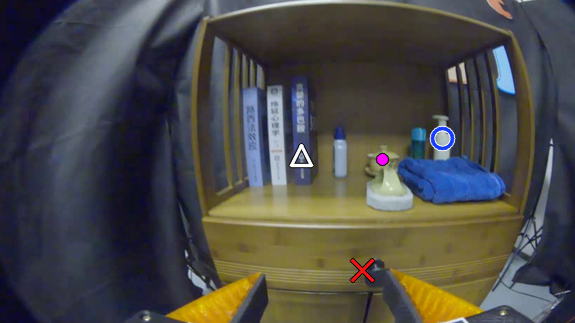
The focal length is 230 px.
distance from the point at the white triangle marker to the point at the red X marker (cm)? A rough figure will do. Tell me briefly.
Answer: roughly 30 centimeters
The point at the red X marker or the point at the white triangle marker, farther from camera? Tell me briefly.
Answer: Looks like the point at the white triangle marker.
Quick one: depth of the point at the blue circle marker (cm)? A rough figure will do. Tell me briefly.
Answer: Estimated at 48 centimeters.
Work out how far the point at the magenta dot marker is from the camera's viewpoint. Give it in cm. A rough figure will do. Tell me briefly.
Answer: Around 51 centimeters.
